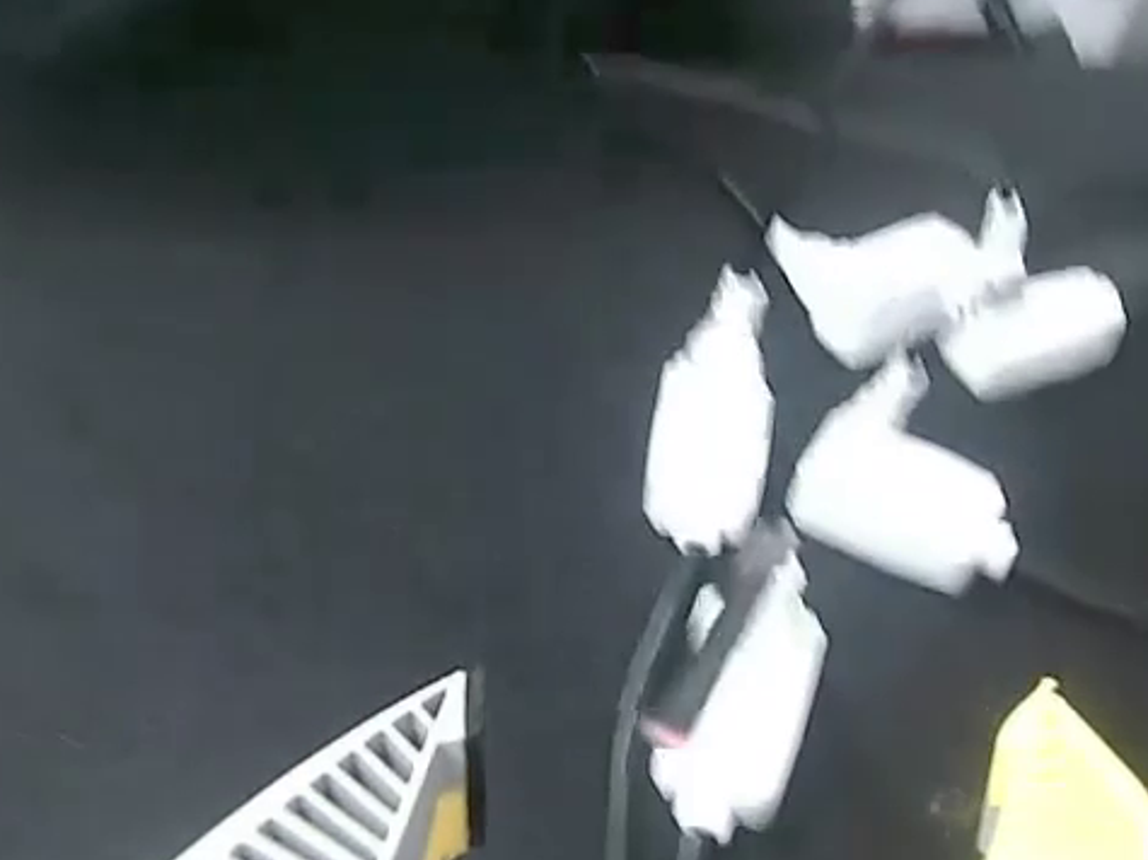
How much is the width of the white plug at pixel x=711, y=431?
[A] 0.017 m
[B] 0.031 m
[B]
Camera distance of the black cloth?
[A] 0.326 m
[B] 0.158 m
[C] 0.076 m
[A]
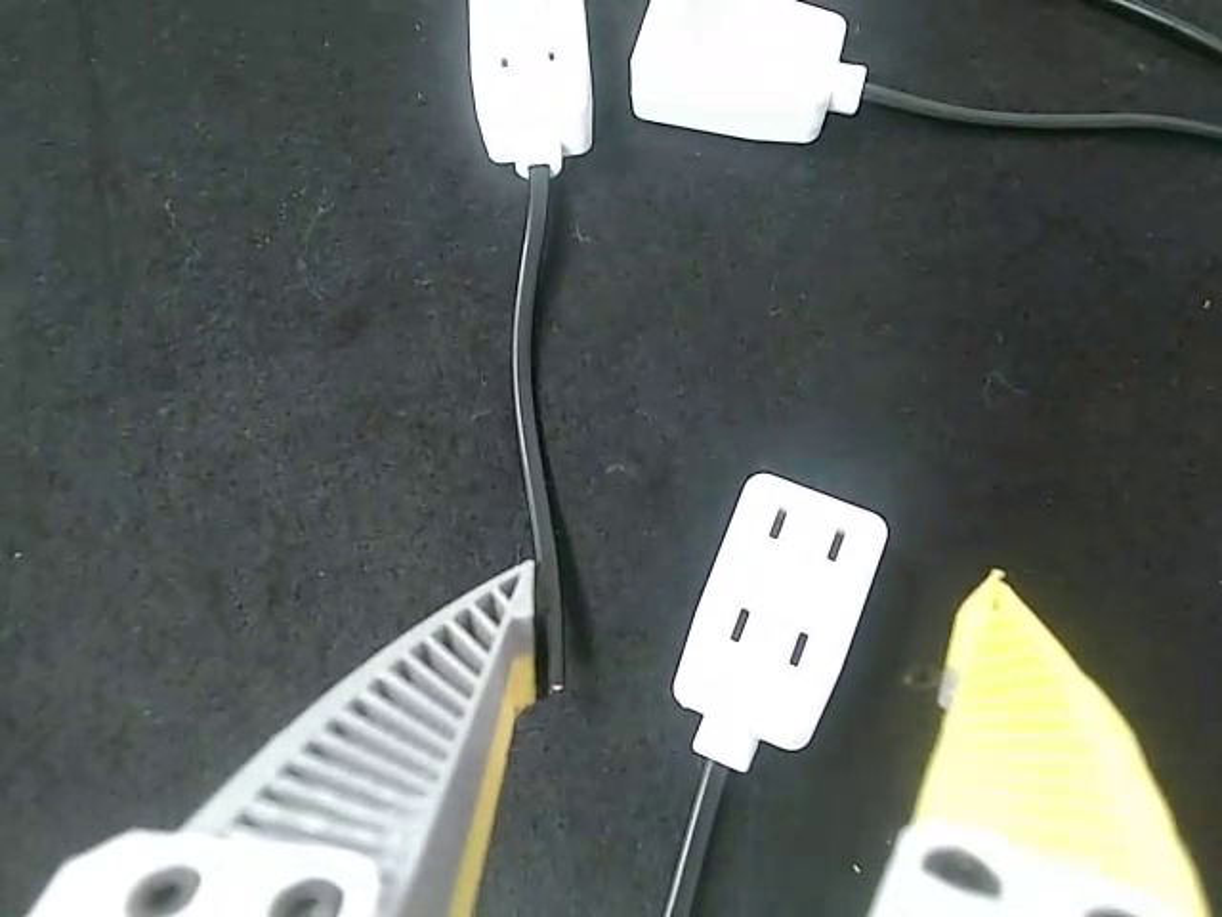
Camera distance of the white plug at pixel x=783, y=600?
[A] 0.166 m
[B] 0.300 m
[A]
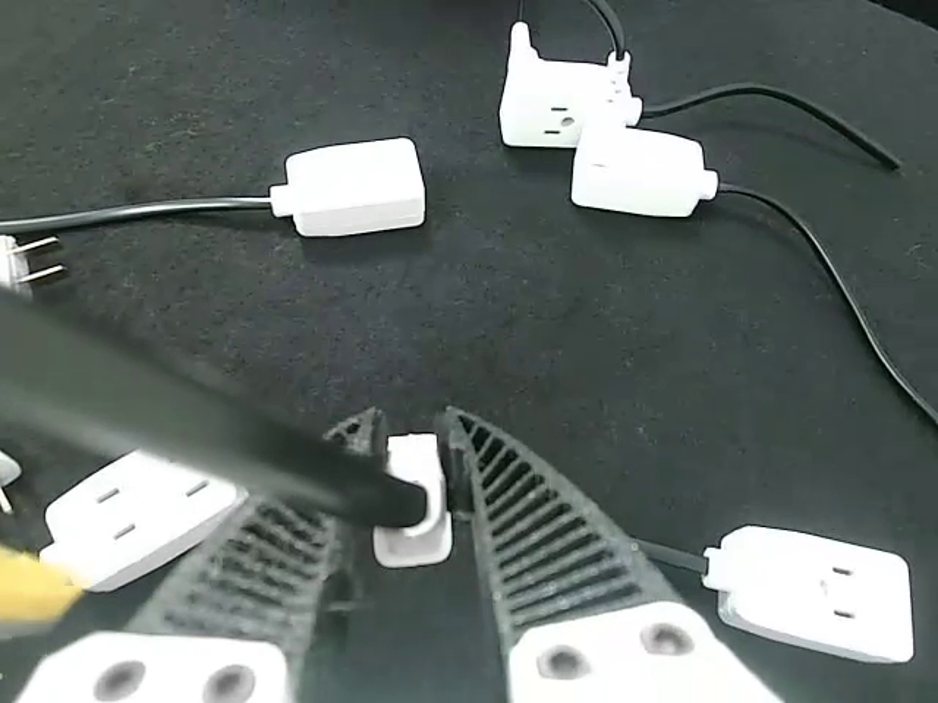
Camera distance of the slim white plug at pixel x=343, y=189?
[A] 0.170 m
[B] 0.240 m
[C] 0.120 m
[B]
